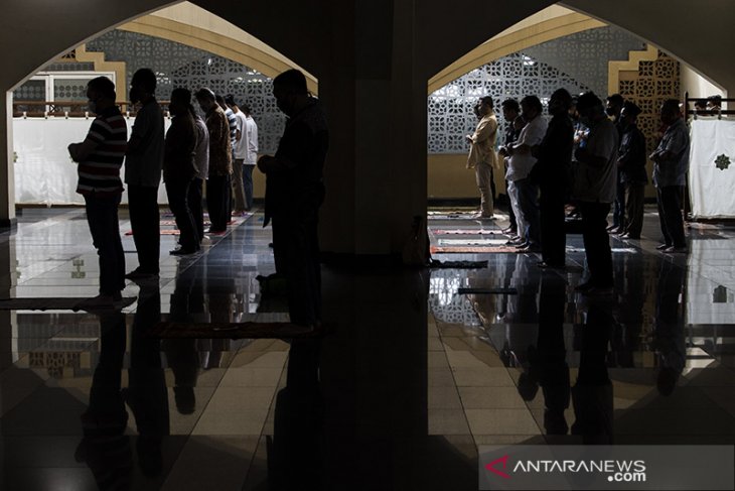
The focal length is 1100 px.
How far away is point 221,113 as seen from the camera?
12.2m

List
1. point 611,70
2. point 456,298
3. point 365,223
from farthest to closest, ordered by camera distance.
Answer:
point 611,70
point 365,223
point 456,298

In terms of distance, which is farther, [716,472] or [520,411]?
[520,411]

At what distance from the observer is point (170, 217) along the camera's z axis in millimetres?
14719

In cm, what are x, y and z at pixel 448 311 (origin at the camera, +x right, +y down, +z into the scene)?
(54, 44, 738)

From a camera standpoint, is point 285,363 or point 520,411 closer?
point 520,411

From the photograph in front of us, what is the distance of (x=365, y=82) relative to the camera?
9.47 metres

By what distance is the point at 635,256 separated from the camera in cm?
1041

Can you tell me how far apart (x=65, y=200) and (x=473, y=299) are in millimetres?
9350

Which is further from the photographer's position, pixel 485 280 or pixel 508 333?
pixel 485 280

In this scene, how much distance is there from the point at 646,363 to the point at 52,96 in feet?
46.2

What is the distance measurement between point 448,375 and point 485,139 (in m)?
9.51

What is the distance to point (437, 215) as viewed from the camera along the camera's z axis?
610 inches

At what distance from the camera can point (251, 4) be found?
1005cm

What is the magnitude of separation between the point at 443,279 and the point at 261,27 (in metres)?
3.02

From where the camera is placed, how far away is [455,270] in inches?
370

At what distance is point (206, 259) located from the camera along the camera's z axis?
1009 cm

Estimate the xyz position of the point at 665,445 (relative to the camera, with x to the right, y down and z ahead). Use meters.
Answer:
(1.17, 0.78, 4.31)

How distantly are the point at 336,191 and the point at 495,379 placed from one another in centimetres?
461

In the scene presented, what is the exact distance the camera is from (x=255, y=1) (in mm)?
10055

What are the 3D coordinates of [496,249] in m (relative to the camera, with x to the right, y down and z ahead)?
(1.29, 0.04, 10.96)

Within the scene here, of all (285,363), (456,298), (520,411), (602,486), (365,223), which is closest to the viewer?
(602,486)

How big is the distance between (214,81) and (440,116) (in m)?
3.82
